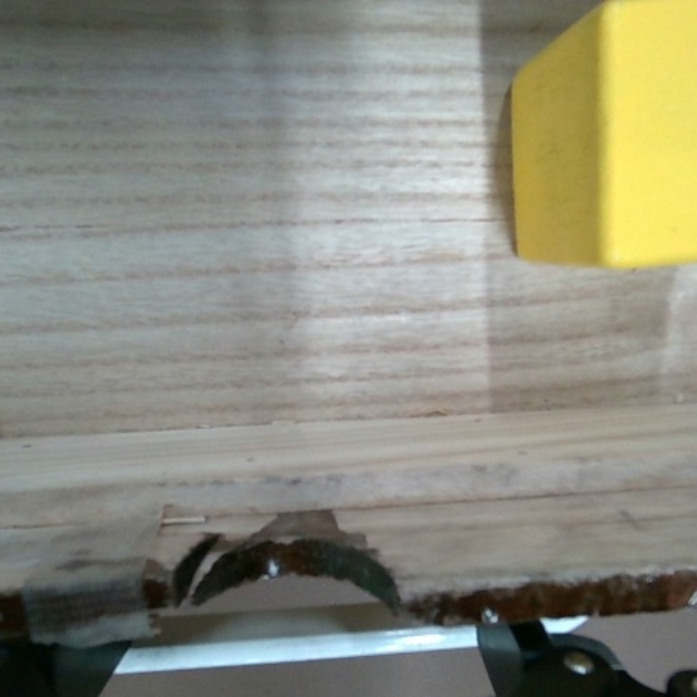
wrist view, how much up or down to line the jaws with the white handle at pixel <304, 642>?
9 millimeters down
